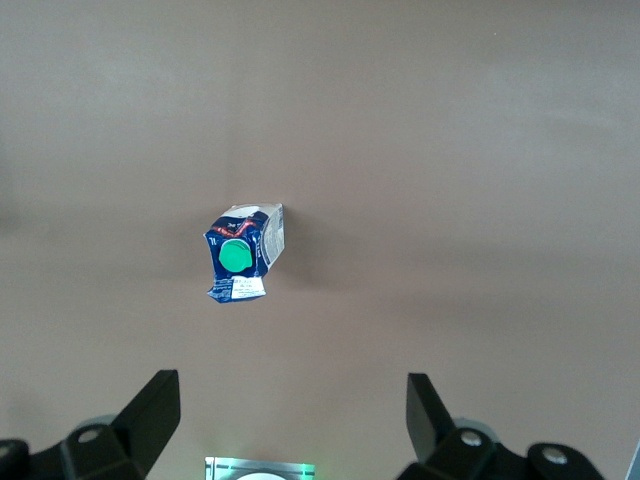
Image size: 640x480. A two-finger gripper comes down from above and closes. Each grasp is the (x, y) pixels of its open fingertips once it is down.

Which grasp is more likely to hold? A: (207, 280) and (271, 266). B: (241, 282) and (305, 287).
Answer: A

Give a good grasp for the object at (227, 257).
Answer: [[207, 256], [272, 258]]

